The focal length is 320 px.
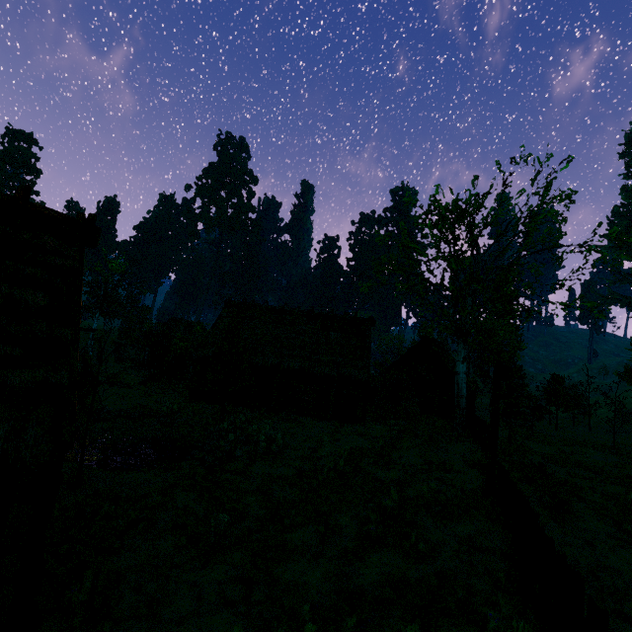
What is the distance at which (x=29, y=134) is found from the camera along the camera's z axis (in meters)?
55.9

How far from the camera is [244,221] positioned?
74875 mm

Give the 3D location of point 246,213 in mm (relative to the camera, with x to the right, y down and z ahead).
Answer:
(-16221, -23813, 73625)

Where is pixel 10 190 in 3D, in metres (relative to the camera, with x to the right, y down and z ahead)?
(-54.31, -22.37, 56.16)

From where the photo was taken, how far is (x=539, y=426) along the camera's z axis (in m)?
37.0

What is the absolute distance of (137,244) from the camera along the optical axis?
7044cm

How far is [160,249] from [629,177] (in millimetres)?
104123

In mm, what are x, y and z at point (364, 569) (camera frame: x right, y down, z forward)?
(998, 5173, 6453)

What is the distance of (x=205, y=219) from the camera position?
227 feet

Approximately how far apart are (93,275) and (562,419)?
98.2 meters

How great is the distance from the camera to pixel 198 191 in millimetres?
71750

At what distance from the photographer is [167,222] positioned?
7850 cm

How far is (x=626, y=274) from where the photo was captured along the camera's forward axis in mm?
66875

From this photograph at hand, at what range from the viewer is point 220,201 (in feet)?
237
